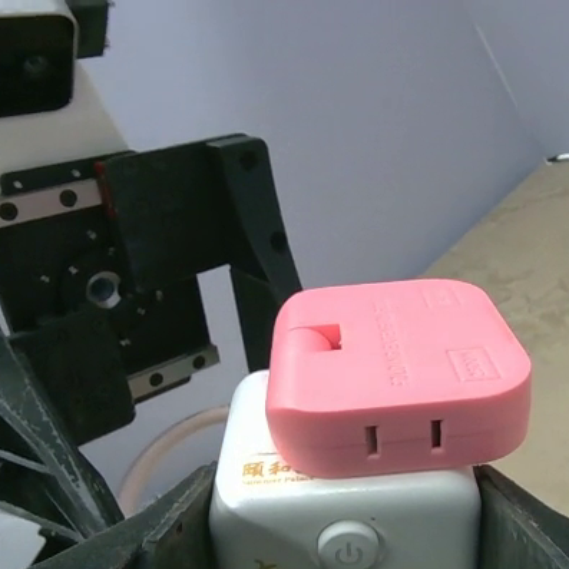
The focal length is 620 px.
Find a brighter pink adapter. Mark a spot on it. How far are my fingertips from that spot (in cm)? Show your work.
Where the fingertips would meet: pixel (349, 462), depth ≈ 14.8 cm
Brighter pink adapter: pixel (397, 397), depth ≈ 11.6 cm
Ahead = object depth - fingertip depth = 11.6 - 14.8 = -3.2 cm
Right of the fingertips ≈ 0.9 cm
Down from the fingertips ≈ -1.8 cm
Distance = sqrt(ahead^2 + right^2 + down^2) = sqrt((-3.2)^2 + 0.9^2 + (-1.8)^2) = 3.8 cm
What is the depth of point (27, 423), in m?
0.17
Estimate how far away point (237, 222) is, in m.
0.23
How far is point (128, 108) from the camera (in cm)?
69.2
